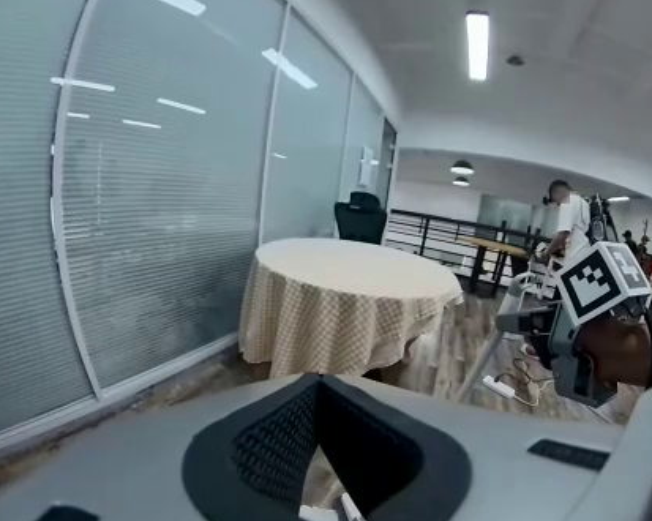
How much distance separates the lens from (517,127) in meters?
2.919

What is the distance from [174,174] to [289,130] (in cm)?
88.8

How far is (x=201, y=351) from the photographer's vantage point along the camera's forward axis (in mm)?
1299

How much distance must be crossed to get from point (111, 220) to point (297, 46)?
62.93 inches

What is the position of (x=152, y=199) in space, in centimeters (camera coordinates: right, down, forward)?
(-75.0, -26.4, 87.7)

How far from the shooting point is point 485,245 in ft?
9.627

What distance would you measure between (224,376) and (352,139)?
7.884ft

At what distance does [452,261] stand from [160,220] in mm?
4335

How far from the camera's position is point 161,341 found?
1.058 m

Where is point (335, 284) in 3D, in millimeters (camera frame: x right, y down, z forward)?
(32, 82, 792)

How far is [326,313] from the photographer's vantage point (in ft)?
2.491

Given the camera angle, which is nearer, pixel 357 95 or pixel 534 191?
pixel 357 95

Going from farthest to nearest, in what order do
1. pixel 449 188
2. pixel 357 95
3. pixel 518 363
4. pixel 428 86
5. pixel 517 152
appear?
1. pixel 449 188
2. pixel 428 86
3. pixel 517 152
4. pixel 357 95
5. pixel 518 363

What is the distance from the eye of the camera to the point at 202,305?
125.7 cm

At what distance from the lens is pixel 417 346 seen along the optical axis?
176.4 cm

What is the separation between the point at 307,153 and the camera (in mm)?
1749

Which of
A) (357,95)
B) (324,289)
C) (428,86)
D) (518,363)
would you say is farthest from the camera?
(428,86)

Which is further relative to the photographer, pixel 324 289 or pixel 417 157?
pixel 417 157

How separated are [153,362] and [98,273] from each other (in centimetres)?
56.4

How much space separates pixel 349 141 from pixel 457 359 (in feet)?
7.272

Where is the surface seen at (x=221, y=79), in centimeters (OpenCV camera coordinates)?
(-51.8, -91.8, 97.4)

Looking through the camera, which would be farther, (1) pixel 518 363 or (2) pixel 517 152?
(2) pixel 517 152

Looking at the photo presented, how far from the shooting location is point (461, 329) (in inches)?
82.55
